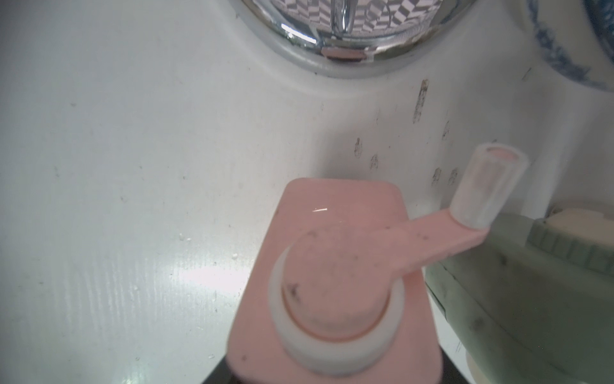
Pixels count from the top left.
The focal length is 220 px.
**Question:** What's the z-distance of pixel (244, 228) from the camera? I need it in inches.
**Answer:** Depth: 5.6 inches.

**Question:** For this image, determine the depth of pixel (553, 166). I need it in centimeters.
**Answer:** I'd estimate 13.9 centimeters.

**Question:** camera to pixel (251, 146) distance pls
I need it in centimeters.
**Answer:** 13.1 centimeters.

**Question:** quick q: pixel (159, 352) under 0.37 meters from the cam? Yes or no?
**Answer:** yes

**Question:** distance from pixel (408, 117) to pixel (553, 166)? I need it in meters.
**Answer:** Around 0.102 meters, point to point.

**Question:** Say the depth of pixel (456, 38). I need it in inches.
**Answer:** It's about 4.7 inches away.

